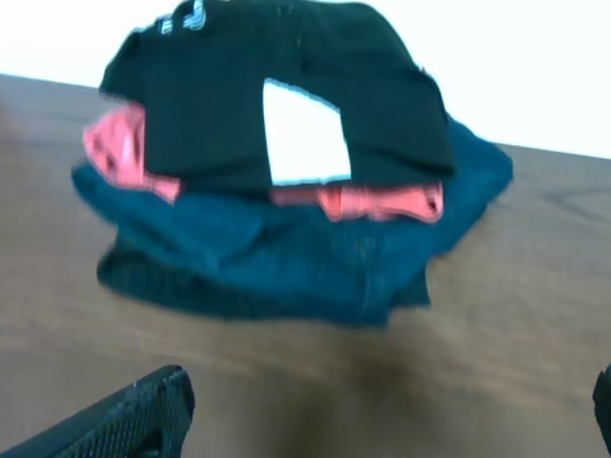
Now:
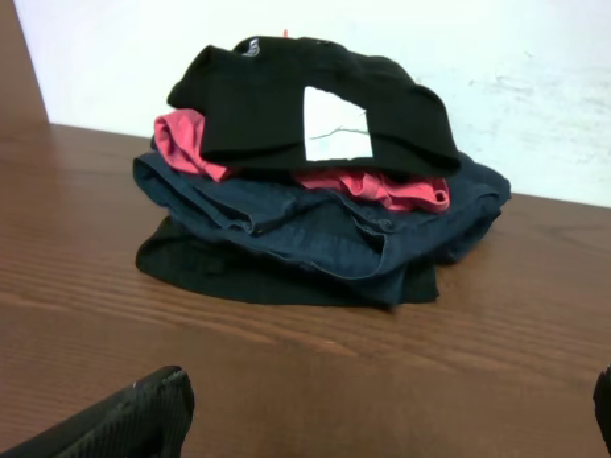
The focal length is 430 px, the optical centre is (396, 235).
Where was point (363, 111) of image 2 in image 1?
[337, 111]
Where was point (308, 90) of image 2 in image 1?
[267, 86]
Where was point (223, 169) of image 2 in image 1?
[176, 187]
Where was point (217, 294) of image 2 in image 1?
[190, 313]
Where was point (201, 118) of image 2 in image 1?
[141, 117]
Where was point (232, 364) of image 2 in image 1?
[211, 404]
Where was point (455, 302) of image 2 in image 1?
[449, 304]
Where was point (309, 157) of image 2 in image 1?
[275, 181]
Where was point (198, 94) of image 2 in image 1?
[133, 84]
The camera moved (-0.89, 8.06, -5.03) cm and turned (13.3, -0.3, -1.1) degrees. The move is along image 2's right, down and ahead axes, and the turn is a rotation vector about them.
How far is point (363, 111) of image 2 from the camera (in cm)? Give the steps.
Match in image 1: (337, 111)
Lens distortion: small
Without the rotation = (337, 111) rotated by (-13.3, 0.3, 1.1) degrees = (343, 213)
Parallax in y = 213 - 111 = 102 px
Pixels from centre = 213 - 235 = -22 px
Depth = (focal length × move down - pixels from centre × move ahead) / parallax = (430 × 8.06 - (-22) × (-5.03)) / 102 = (3465.8 - 110.66) / 102 = 3355.14 / 102 = 32.9 cm
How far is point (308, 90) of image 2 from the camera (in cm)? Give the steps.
Match in image 1: (267, 86)
Lens distortion: small
Without the rotation = (267, 86) rotated by (-13.3, 0.3, 1.1) degrees = (278, 189)
Parallax in y = 189 - 90 = 99 px
Pixels from centre = 189 - 235 = -46 px
Depth = (focal length × move down - pixels from centre × move ahead) / parallax = (430 × 8.06 - (-46) × (-5.03)) / 99 = (3465.8 - 231.38) / 99 = 3234.42 / 99 = 32.7 cm
